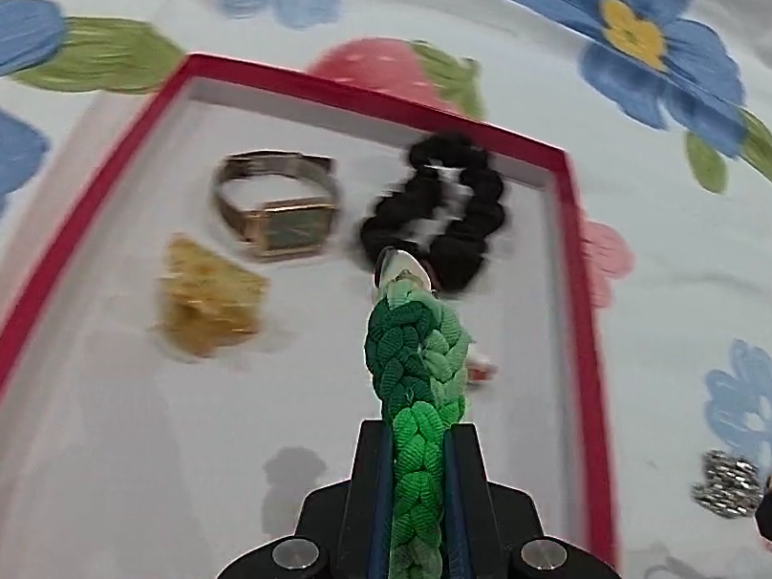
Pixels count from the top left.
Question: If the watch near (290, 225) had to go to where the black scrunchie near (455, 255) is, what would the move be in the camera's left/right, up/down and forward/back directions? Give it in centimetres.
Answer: right: 6.9 cm, down: 1.2 cm and forward: 1.1 cm

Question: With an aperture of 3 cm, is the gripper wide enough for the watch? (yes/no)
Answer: no

